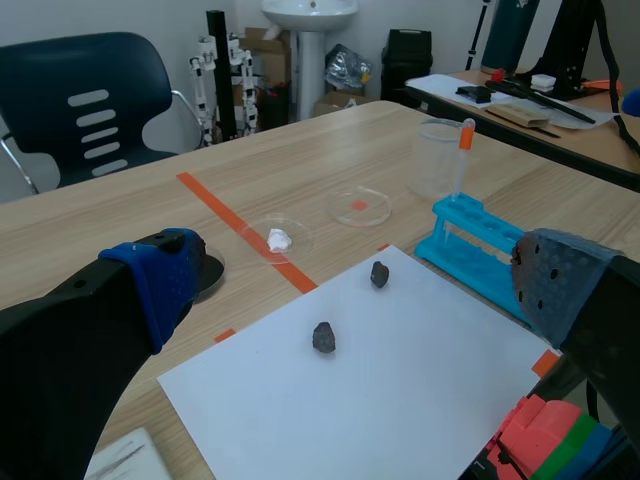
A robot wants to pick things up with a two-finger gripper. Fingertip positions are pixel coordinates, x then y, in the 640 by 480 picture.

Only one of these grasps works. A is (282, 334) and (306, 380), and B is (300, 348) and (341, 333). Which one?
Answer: B

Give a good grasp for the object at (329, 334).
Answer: [[301, 348], [341, 335]]

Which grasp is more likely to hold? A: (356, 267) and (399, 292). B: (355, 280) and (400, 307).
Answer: A

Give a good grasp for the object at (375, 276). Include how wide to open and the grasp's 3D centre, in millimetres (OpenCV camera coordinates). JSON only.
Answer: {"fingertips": [[361, 276], [397, 282]], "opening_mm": 39, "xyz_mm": [61, 36, 434]}

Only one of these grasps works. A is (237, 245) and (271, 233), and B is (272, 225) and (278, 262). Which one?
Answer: B

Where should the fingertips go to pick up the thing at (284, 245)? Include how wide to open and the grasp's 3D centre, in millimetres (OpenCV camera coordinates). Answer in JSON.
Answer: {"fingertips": [[261, 249], [295, 238]], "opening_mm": 45, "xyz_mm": [-54, -4, 479]}

